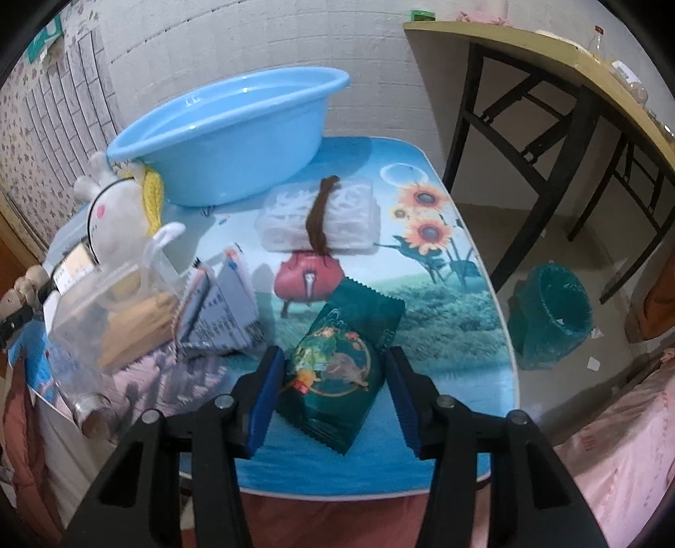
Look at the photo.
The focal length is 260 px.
| measured depth of the green snack packet near x=341, y=363 | 10.9 centimetres. |
| the point at x=369, y=454 distance from lens | 10.3 centimetres. |
| measured depth of the point at x=321, y=346 | 11.3 centimetres. |
| Euclidean the point at x=321, y=346–the green snack packet near x=341, y=363 | 1.2 centimetres. |
| the point at x=490, y=193 distance to camera | 86.2 centimetres. |
| the point at x=471, y=376 depth (from camera) | 12.2 centimetres. |
| the point at x=239, y=290/the point at x=497, y=248 closer to camera | The point at x=239, y=290. |
| d(the point at x=239, y=290, the point at x=497, y=248) | 98.1 centimetres. |
